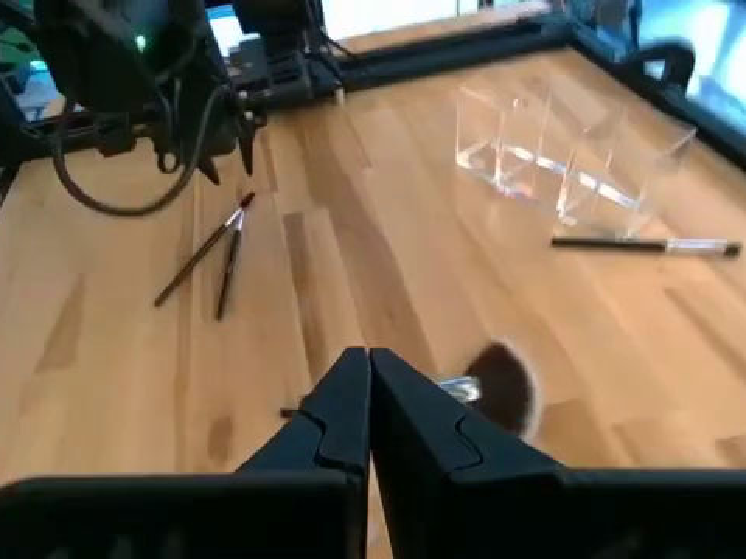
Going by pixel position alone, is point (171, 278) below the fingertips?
no
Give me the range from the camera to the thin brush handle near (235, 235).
47.2 cm
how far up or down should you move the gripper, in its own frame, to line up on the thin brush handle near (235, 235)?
7.1 cm down
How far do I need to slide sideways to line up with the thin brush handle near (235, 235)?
9.6 cm left
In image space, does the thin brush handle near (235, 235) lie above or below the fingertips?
above
